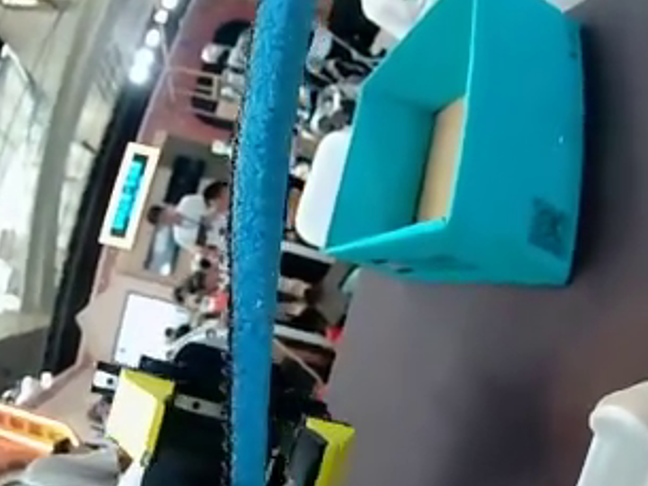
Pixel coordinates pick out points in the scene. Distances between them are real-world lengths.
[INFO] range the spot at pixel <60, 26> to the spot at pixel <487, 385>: 707 cm
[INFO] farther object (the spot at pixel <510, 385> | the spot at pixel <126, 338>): the spot at pixel <126, 338>
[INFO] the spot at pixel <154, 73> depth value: 651 cm
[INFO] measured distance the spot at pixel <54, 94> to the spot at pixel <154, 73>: 162 cm
